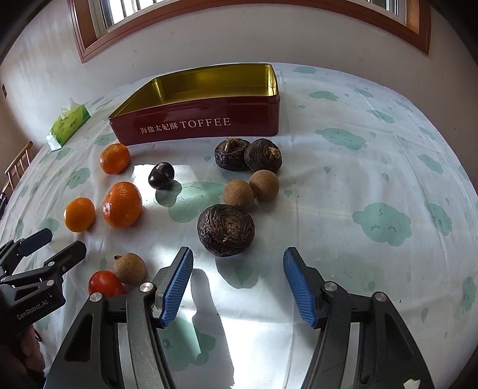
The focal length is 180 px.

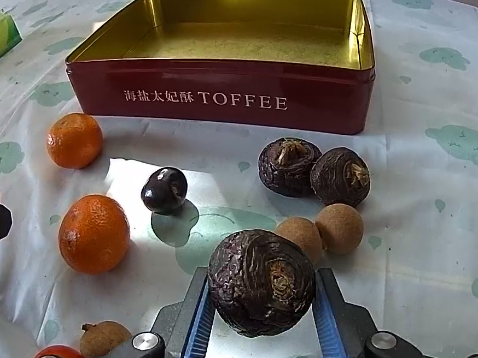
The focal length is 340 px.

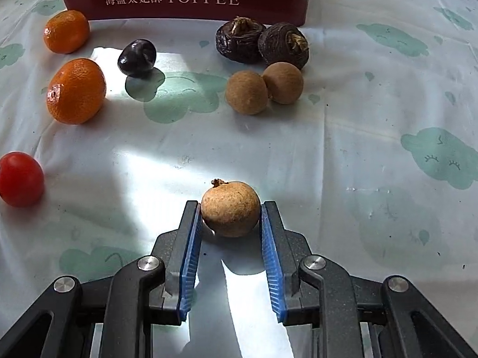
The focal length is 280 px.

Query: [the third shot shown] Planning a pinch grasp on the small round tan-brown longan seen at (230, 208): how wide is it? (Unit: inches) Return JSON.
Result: {"value_in": 1.0}
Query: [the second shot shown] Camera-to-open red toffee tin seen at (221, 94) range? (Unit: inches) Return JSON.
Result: {"value_in": 8.4}
